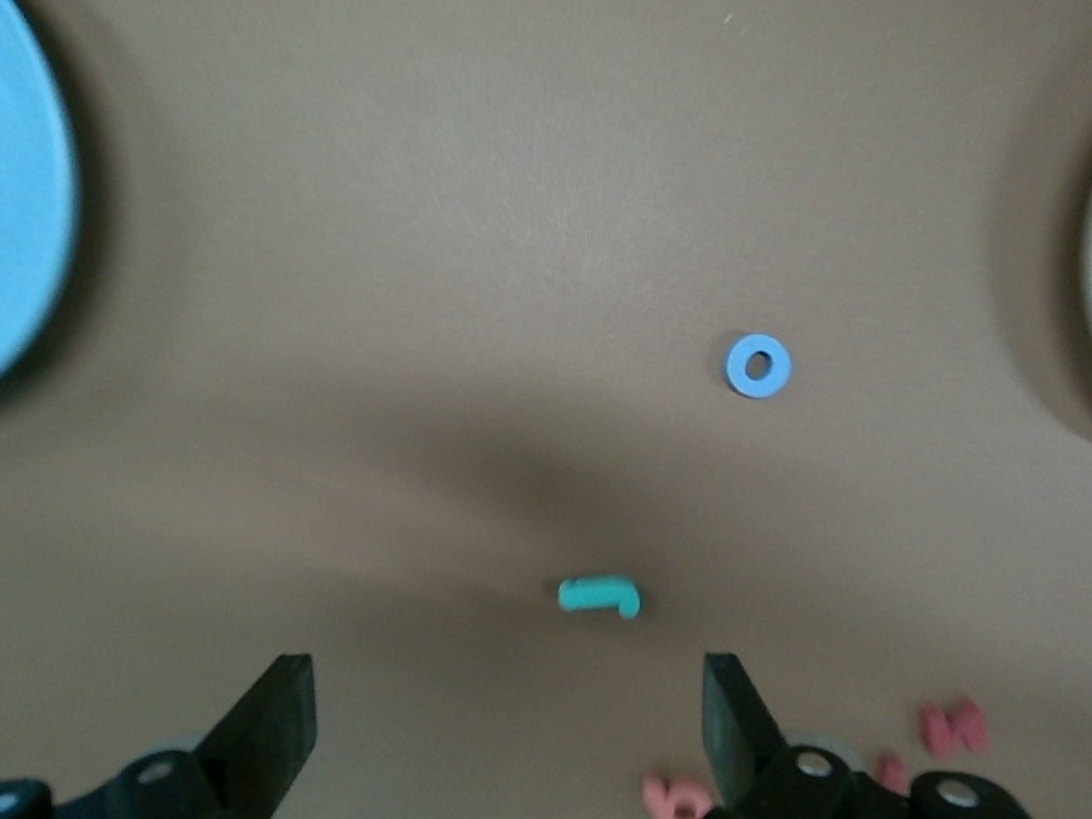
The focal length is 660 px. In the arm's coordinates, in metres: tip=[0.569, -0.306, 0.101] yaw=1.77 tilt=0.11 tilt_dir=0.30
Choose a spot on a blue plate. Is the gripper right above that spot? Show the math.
Blue plate: at (40, 186)
Going straight down, the gripper lands at: (522, 517)
Error right in the picture ≈ -0.166 m
Error up in the picture ≈ 0.132 m
Picture right, in the arm's axes = (cos(yaw), sin(yaw)) = (cos(1.77), sin(1.77)) = (-0.198, 0.980)
Picture up, in the arm's axes = (-sin(yaw), cos(yaw)) = (-0.980, -0.198)
Move = error right × picture right + error up × picture up = -0.166 × (-0.198, 0.980) + 0.132 × (-0.980, -0.198) = (-0.096, -0.189) m
Goal = tip + move = (0.569, -0.306) + (-0.096, -0.189) = (0.473, -0.495) m
Distance to move = √((-0.096)² + (-0.189)²) = 0.212 m
Lined up (within 0.02 m)? 0.212 ≥ 0.02, so no
